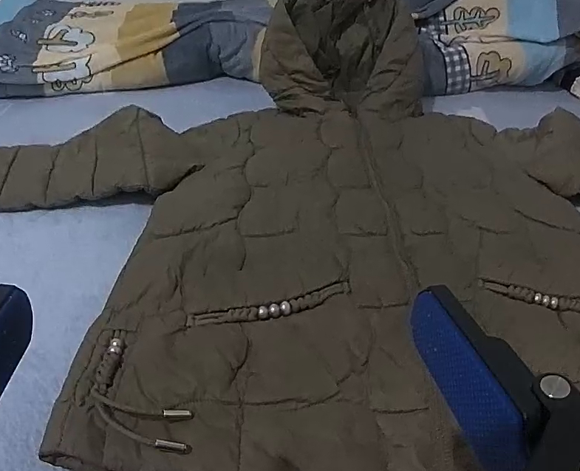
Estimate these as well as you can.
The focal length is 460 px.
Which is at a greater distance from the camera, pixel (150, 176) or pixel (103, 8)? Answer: Pixel (103, 8).
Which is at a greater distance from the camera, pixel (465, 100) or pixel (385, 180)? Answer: Pixel (465, 100).
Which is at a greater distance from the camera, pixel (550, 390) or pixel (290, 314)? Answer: Pixel (290, 314).
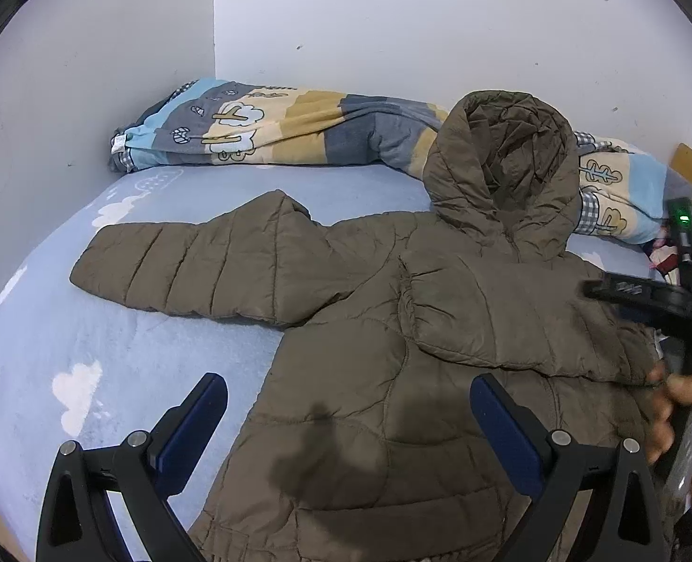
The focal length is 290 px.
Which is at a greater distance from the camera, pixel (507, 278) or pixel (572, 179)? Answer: Pixel (572, 179).
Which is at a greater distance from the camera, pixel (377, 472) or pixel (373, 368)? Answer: Pixel (373, 368).
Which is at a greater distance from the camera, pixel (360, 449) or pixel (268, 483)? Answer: Pixel (360, 449).
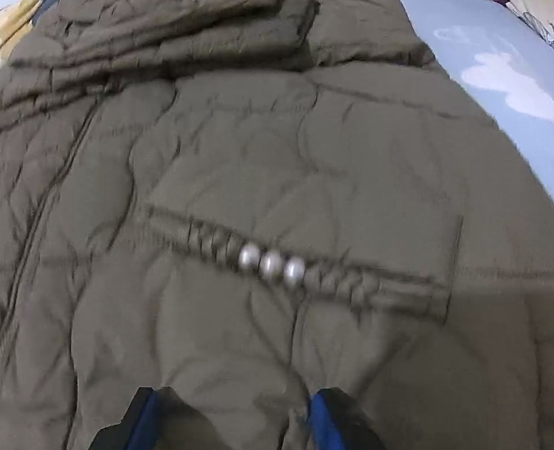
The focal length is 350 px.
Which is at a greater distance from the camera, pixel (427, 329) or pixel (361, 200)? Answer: Pixel (361, 200).
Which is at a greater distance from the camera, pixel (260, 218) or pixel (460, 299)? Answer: Pixel (260, 218).
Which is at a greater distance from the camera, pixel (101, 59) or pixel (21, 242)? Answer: Pixel (101, 59).
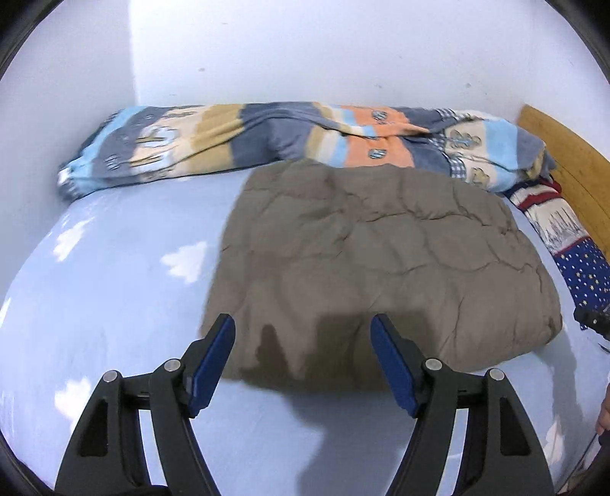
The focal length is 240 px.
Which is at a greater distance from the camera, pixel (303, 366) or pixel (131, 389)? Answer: Pixel (303, 366).
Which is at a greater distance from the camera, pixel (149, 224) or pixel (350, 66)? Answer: Pixel (350, 66).
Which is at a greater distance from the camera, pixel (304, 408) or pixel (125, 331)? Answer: Pixel (125, 331).
